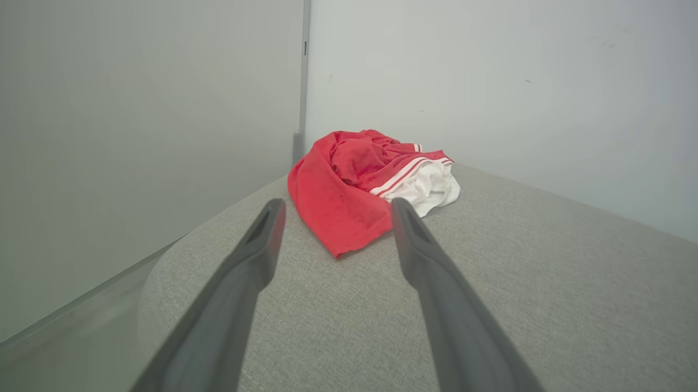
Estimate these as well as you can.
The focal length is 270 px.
[request] Please give distance of the garment seen at (x=349, y=190) from point (x=597, y=322).
(A) 0.27 meters (B) 0.15 meters
[reply] A
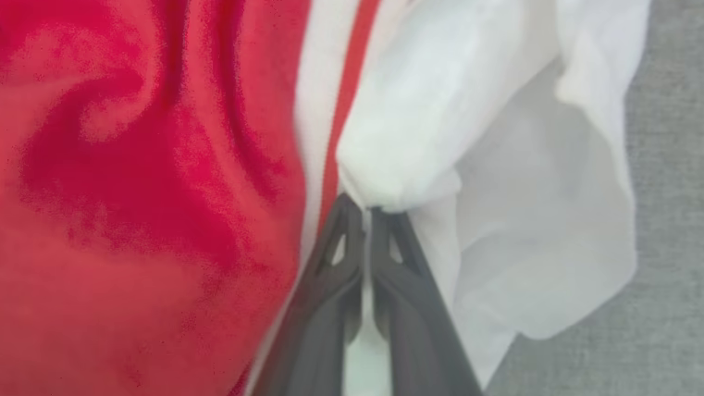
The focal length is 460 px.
[request] Please give distance of point (x=264, y=94) from point (x=689, y=74).
(A) 0.10 meters (B) 0.05 meters (C) 0.21 meters (D) 0.45 meters
[reply] A
